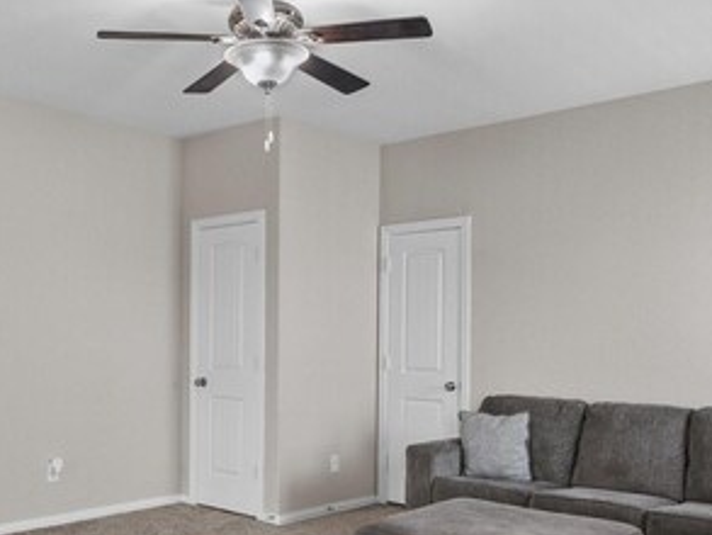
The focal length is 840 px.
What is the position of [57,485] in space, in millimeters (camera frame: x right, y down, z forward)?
(-1922, 1396, 5112)

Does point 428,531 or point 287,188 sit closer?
point 428,531

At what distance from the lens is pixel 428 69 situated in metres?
4.68

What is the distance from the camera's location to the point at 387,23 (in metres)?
3.16

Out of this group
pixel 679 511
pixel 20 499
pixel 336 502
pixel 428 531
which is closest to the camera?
pixel 428 531

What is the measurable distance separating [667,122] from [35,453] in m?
4.27

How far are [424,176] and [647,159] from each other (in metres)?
1.54

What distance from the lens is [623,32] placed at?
4230 millimetres

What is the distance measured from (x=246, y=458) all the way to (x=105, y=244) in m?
1.75

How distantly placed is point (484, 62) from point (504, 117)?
3.83 ft

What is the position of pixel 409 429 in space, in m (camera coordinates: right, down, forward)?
(0.37, 1.17, 6.01)

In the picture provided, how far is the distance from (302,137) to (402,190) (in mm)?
916

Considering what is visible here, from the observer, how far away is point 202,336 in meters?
5.92

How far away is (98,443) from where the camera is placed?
539 centimetres

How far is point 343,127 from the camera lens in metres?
5.90

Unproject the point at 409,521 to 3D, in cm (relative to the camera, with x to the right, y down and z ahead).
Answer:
(21, 105, 341)

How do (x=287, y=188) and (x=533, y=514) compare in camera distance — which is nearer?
(x=533, y=514)

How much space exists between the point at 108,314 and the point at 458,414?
2.47m

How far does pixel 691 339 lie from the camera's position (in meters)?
4.98

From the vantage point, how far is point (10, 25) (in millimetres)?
3915

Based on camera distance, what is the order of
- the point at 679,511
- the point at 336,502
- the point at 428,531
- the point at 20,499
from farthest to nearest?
1. the point at 336,502
2. the point at 20,499
3. the point at 679,511
4. the point at 428,531

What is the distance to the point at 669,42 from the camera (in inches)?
172
